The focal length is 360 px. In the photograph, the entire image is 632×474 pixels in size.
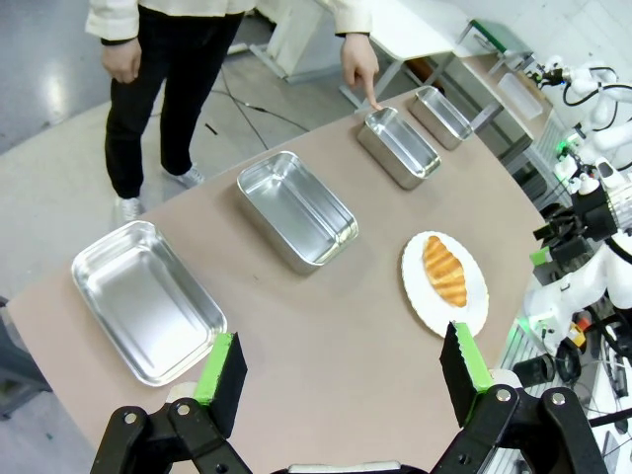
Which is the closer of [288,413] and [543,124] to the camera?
[288,413]

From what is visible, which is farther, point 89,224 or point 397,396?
point 89,224

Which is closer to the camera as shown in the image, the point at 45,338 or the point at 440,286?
the point at 45,338

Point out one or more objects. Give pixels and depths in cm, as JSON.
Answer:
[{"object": "container", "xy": [387, 165], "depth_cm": 73.5}]

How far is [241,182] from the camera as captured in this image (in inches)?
20.84

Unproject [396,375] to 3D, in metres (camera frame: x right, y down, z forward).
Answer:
(0.131, 0.217, 0.546)

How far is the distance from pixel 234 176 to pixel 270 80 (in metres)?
1.71

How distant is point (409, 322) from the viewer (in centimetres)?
60.6

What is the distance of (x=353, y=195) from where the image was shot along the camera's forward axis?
0.68 metres

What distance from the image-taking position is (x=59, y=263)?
3.534 ft

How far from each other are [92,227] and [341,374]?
1161 millimetres

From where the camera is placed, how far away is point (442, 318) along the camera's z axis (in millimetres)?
635

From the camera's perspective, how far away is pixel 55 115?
129.6cm

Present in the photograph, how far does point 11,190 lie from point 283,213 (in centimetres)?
128.0

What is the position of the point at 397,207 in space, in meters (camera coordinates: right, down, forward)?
(0.169, -0.071, 0.727)

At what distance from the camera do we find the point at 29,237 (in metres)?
1.04

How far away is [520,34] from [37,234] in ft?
11.03

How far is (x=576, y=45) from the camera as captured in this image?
6.338 feet
